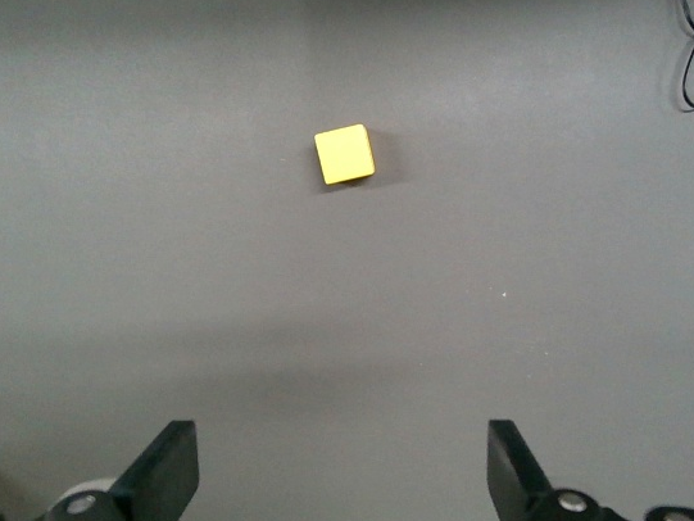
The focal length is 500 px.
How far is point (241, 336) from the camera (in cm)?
58.0
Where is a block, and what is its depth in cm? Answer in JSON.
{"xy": [345, 157], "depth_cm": 49.0}
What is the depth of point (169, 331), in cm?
58.4
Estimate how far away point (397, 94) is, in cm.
52.4
